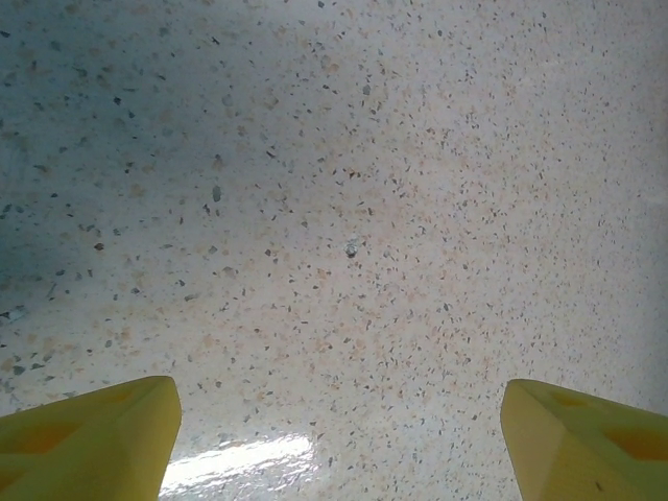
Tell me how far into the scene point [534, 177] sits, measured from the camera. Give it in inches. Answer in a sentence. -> The camera sees point [534, 177] at a depth of 10.4 in.
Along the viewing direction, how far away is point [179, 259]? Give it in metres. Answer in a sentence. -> The estimated depth of point [179, 259] from the camera is 0.137 m.
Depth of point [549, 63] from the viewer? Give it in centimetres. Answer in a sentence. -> Point [549, 63] sits 27.1 cm from the camera.
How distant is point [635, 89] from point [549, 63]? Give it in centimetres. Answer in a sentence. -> Taking depth into account, point [549, 63] and point [635, 89] are 14.9 cm apart.
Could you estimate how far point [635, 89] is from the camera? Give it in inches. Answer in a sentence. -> The range from the camera to point [635, 89] is 14.0 in.
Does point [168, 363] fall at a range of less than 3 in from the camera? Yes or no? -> No
